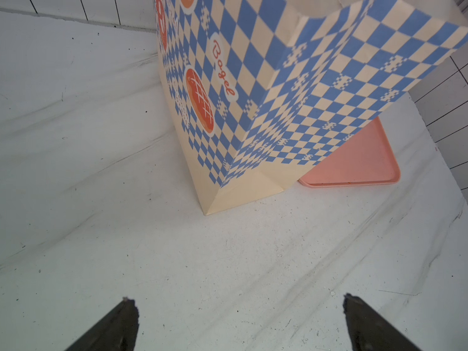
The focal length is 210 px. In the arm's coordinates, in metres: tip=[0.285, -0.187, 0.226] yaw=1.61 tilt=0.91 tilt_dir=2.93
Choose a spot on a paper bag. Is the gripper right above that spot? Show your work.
Paper bag: pixel (279, 74)
Where the gripper would land: (186, 290)
Gap right in the image ~ 0.012 m
Gap up in the image ~ 0.096 m
Image right, in the arm's axes = (cos(yaw), sin(yaw)) = (cos(1.61), sin(1.61)) = (-0.039, 0.999)
Image up, in the arm's axes = (-sin(yaw), cos(yaw)) = (-0.999, -0.039)
Move = gap right * image right + gap up * image up = 0.012 * (-0.039, 0.999) + 0.096 * (-0.999, -0.039) = (-0.096, 0.008) m
Target = tip + move = (0.285, -0.187) + (-0.096, 0.008) = (0.189, -0.179) m
Length of the move = sqrt((-0.096)**2 + 0.008**2) = 0.096 m
Lined up (within 0.02 m)? 0.096 >= 0.02, so no
